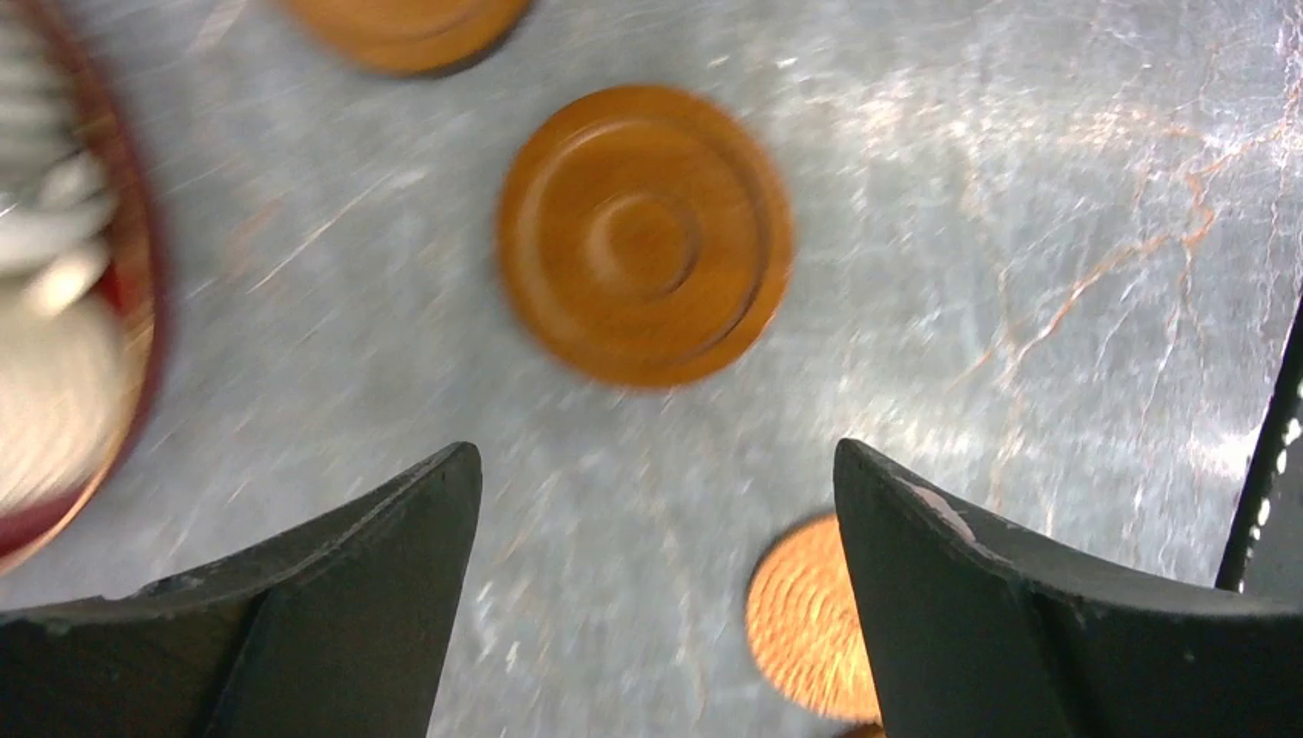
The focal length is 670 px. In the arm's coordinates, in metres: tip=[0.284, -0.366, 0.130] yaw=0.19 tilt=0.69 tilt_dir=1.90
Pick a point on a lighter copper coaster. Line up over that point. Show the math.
Lighter copper coaster: pixel (802, 621)
Where the gripper would land: (687, 366)
Offset right in the image ≈ 0.048 m
Offset up in the image ≈ -0.110 m
Image right, in the arm's axes = (cos(yaw), sin(yaw)) = (cos(0.19), sin(0.19)) = (0.982, 0.189)
Image up, in the arm's axes = (-sin(yaw), cos(yaw)) = (-0.189, 0.982)
Move = offset right · image right + offset up · image up = 0.048 · (0.982, 0.189) + (-0.110) · (-0.189, 0.982) = (0.068, -0.099) m
Goal = tip + move = (0.284, -0.366) + (0.068, -0.099) = (0.352, -0.465) m
Distance to move = √(0.068² + (-0.099)²) = 0.120 m
Lined up before the move (within 0.02 m)? 0.120 ≥ 0.02, so no
